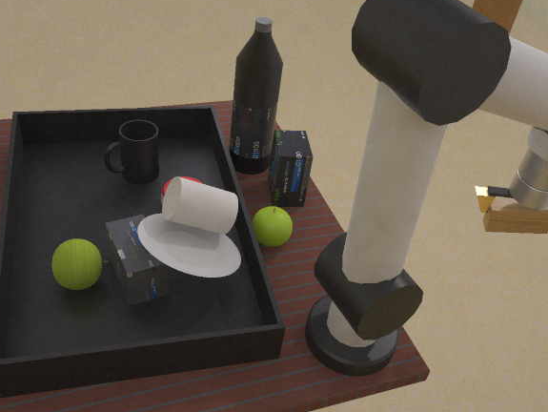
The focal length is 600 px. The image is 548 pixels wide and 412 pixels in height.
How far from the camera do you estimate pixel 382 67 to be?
0.61 metres

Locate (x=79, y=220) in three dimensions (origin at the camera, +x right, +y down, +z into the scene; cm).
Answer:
(-35.0, 2.7, 108.6)

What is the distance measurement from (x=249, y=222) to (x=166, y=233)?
0.14m

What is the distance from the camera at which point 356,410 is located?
190.6 centimetres

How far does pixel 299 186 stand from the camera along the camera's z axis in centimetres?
115.5

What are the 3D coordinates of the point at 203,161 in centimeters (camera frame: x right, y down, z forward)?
(-14.7, -9.2, 126.2)

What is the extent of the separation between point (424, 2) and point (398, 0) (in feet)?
0.09

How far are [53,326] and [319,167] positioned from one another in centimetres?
208.6

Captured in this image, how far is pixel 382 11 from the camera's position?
60.8 cm

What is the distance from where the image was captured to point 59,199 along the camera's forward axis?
1122mm

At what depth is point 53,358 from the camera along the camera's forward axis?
0.78 metres

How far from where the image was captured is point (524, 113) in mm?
707

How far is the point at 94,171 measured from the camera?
1.20 m

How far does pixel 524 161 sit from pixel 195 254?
51.8cm

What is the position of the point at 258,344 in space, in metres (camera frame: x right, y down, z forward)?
(-0.022, 0.202, 0.875)

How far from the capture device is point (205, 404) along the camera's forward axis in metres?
0.84
